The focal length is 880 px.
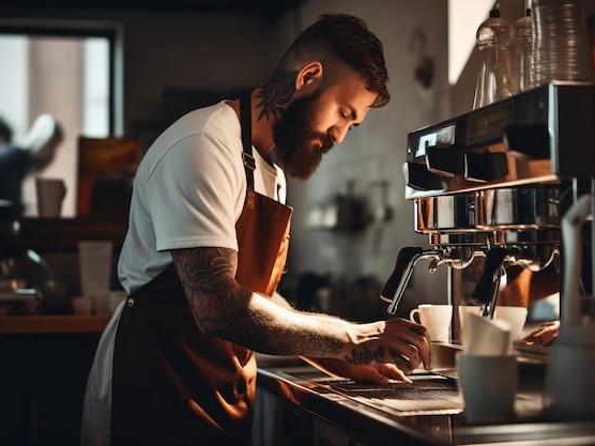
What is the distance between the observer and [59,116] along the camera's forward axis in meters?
5.41

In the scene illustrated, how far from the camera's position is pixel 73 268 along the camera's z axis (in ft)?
10.2

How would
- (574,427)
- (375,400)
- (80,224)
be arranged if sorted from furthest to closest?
(80,224), (375,400), (574,427)

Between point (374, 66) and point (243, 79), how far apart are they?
386cm

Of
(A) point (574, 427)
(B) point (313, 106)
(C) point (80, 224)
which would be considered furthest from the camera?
(C) point (80, 224)

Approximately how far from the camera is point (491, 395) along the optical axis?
1.19 metres

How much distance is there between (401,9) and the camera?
11.8 feet

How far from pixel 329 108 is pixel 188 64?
12.4 ft

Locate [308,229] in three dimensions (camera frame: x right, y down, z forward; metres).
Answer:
(0.06, 0.04, 5.00)

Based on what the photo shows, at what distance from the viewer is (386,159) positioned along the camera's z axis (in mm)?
3782

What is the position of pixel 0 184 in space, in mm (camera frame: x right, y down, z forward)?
(-1767, -229, 5261)

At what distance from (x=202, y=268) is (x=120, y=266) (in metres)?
0.35

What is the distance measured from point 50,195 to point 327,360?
187cm

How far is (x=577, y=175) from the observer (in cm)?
129

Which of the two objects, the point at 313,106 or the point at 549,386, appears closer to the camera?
the point at 549,386

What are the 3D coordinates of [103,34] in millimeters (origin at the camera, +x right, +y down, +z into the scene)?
(-1208, -1171, 5501)

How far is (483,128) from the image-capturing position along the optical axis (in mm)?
1453

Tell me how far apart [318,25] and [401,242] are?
182 cm

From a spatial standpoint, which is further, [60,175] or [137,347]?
[60,175]

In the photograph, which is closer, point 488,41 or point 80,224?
point 488,41

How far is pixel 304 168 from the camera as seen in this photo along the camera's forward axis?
1.91m

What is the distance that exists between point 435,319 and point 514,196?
43 centimetres

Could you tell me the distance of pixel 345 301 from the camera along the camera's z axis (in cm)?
412
